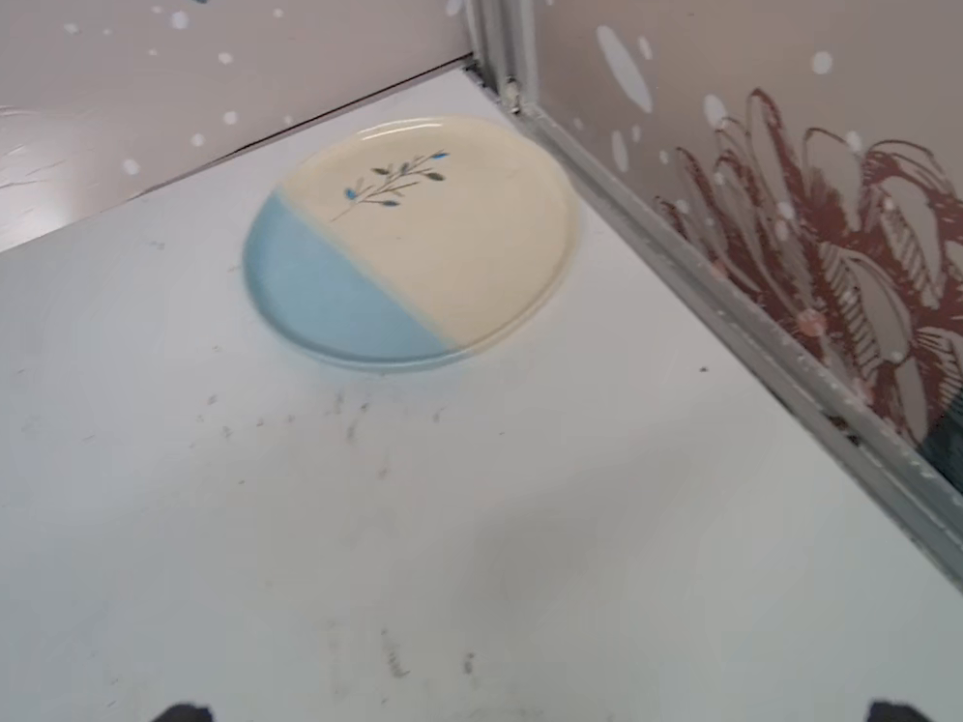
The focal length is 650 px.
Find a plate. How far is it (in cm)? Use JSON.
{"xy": [413, 242], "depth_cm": 40.3}
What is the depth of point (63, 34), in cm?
42.8
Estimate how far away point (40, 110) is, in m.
0.446
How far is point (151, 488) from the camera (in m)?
0.322
